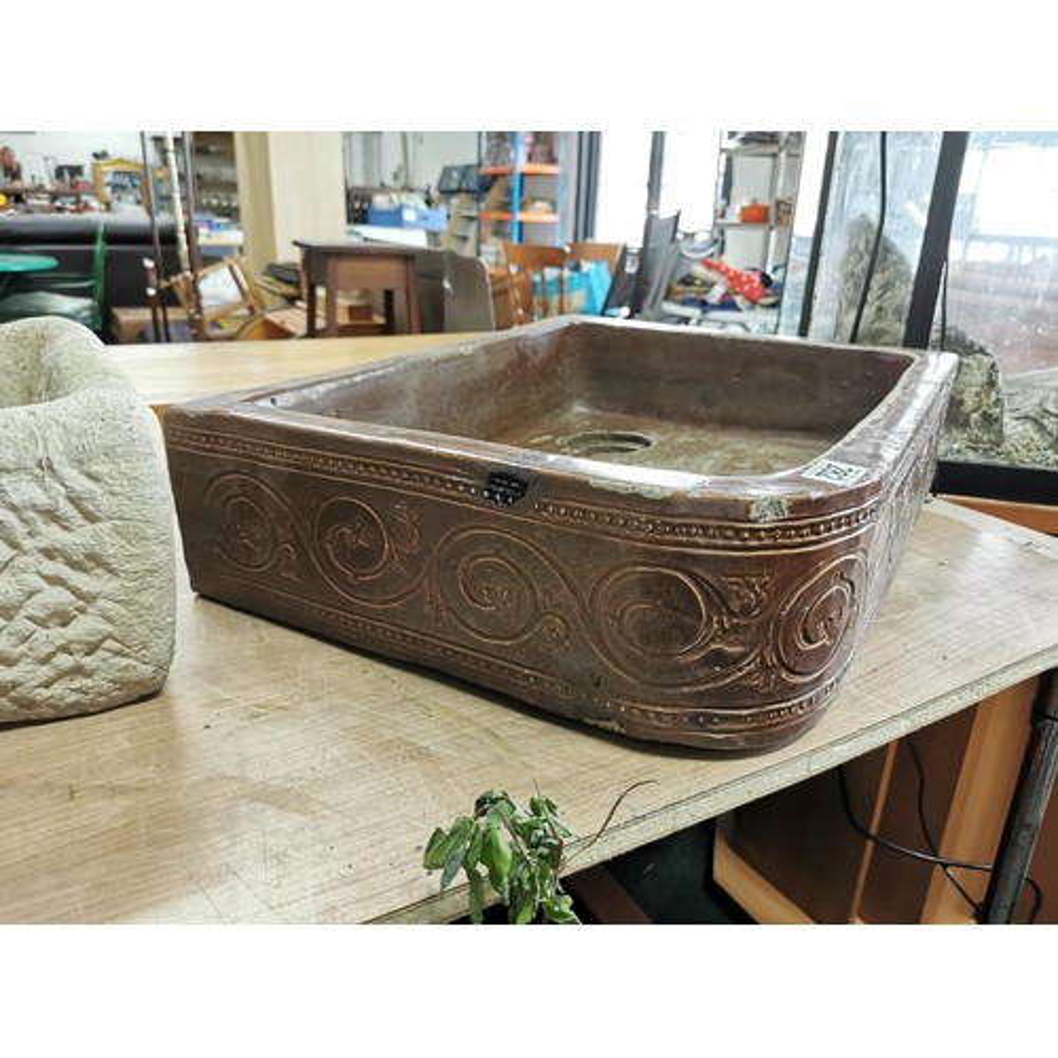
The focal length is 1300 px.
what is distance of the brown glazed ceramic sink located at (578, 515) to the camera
Roughly 946 millimeters

